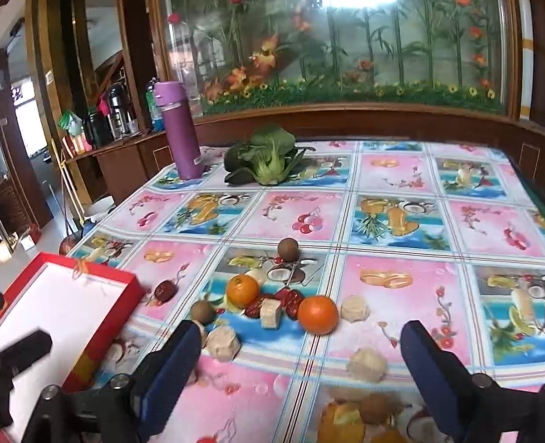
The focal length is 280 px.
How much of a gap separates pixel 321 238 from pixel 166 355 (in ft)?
0.84

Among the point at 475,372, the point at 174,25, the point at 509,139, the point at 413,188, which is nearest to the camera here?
the point at 475,372

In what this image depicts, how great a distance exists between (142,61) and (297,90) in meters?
0.94

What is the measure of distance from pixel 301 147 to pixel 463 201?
29.1 cm

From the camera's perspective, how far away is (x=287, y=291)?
10.29 inches

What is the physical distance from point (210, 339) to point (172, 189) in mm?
409

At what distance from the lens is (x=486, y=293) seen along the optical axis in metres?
0.20

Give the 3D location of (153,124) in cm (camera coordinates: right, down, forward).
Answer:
(-66.3, -54.1, 138.9)

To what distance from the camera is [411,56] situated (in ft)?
3.28

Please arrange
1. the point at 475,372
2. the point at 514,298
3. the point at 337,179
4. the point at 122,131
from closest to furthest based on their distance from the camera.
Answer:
the point at 475,372
the point at 514,298
the point at 337,179
the point at 122,131

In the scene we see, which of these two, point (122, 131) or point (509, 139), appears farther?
point (122, 131)

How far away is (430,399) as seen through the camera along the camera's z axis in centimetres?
6.6

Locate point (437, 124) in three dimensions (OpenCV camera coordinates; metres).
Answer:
(0.705, -0.446, 1.023)

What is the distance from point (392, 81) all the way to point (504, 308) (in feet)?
3.91

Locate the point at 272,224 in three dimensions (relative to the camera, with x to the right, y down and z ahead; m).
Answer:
(0.000, 0.004, 0.368)

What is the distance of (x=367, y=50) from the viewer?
3.438 feet

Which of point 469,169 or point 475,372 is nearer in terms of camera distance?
point 475,372

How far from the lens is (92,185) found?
5.987 feet

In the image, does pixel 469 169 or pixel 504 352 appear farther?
pixel 469 169

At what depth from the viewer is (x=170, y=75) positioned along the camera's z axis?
4.250 ft

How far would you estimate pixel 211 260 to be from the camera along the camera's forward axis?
1.056ft

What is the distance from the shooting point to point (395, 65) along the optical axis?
1.04m

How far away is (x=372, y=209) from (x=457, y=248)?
0.418ft
